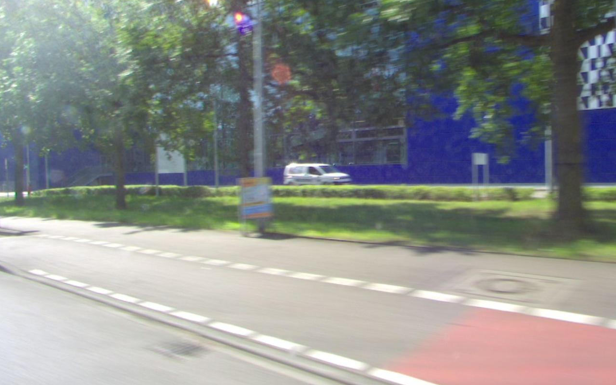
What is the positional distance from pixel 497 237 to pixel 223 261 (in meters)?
5.45

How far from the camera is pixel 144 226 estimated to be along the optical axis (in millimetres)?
13857

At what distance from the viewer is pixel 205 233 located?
38.1 ft

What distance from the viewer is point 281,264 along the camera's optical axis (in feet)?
25.7

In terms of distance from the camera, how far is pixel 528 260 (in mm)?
6723

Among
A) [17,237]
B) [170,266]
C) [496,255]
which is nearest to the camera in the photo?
[496,255]

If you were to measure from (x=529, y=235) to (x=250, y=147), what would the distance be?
1039 cm

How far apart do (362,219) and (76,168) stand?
2190 inches

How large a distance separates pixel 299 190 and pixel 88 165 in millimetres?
45735

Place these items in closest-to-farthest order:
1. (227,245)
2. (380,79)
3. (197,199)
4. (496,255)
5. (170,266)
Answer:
(496,255), (170,266), (227,245), (380,79), (197,199)

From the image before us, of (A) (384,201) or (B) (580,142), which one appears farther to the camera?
(A) (384,201)

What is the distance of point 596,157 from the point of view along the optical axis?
28.3 metres

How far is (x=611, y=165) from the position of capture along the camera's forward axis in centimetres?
2782

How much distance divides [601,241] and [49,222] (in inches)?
623

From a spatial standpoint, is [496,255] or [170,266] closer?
[496,255]

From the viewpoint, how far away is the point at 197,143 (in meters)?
22.1

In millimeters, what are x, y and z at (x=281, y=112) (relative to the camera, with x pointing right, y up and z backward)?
(-1107, 3297, -20481)

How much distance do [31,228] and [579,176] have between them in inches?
575

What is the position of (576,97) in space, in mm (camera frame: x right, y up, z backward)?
(5068, 1719, -8426)

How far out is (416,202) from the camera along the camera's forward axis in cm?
1962

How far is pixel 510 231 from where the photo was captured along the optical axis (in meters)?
10.6

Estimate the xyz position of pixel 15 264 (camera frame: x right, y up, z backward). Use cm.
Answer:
(-516, -122, -916)

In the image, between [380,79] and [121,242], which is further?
[380,79]
